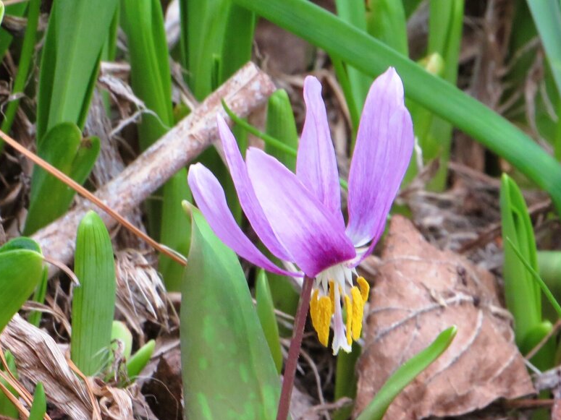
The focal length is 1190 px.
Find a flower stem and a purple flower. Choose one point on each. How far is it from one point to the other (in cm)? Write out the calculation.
Flower stem: at (284, 406), depth ≈ 33.0 cm
Purple flower: at (316, 202), depth ≈ 29.4 cm
Difference in the image plane ≈ 5.5 cm
Depth difference = 33.0 − 29.4 = 3.6 cm
Distance = √(difference in the image plane² + depth difference²) = √(5.5² + 3.6²) = 6.6 cm
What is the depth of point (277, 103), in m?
0.466
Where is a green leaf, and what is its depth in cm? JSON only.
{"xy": [229, 383], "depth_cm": 34.7}
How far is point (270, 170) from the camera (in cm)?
28.9
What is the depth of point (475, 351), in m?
0.493
